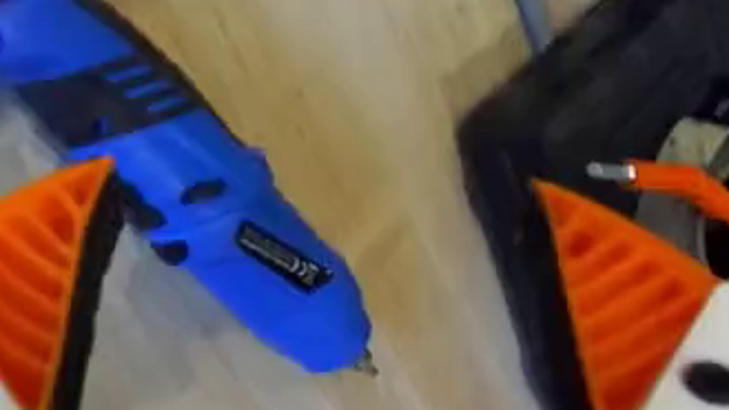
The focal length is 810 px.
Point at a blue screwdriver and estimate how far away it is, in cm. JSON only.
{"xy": [171, 178], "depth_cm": 27.1}
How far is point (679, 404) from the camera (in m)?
0.120
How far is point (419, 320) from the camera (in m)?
0.426
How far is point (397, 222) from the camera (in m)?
0.405
